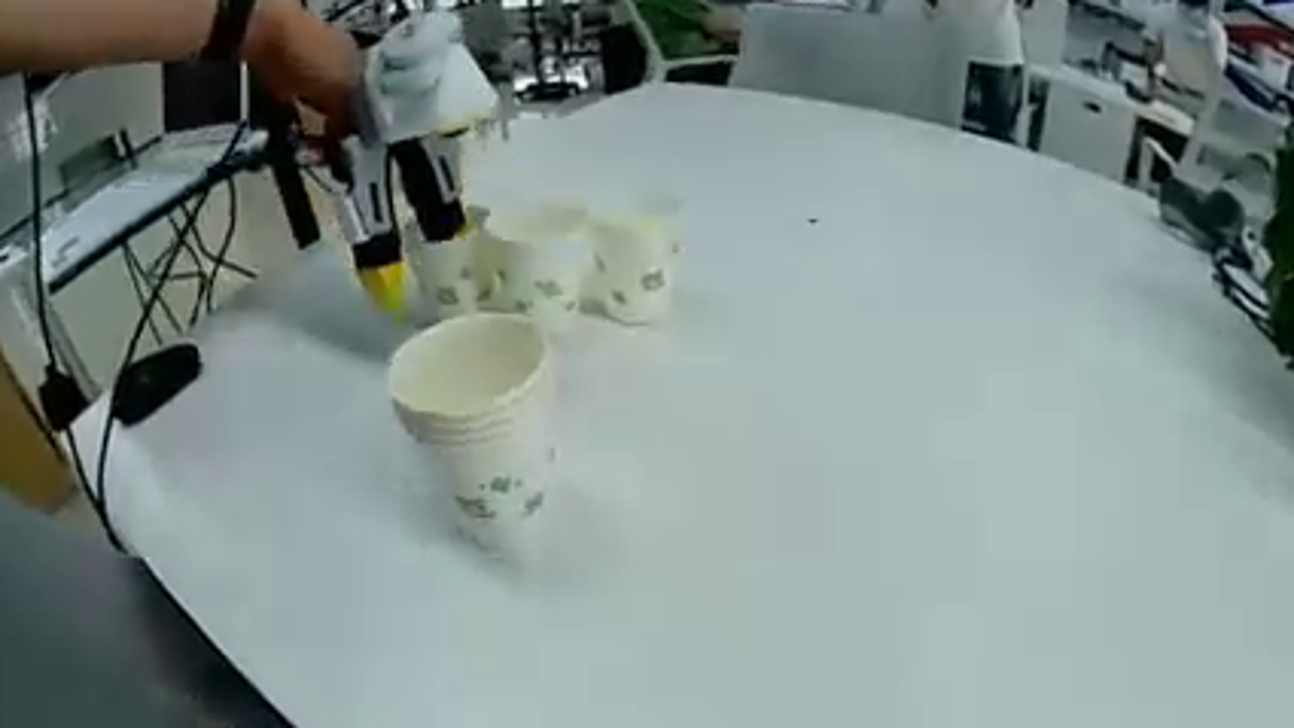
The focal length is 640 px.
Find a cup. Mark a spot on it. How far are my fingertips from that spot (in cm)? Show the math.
Where the fingertips would meet: pixel (646, 715), depth ≈ 12.8 cm
Cup: pixel (470, 382), depth ≈ 30.6 cm
Forward = object depth - fingertip depth = 30.6 - 12.8 = 17.8 cm
Right of the fingertips ≈ -7.1 cm
Down from the fingertips ≈ -9.0 cm
Total distance = √(forward² + right² + down²) = √(17.8² + (-7.1)² + (-9.0)²) = 21.2 cm
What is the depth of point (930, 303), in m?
0.47
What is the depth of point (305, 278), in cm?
60.6
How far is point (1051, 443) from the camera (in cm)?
34.0
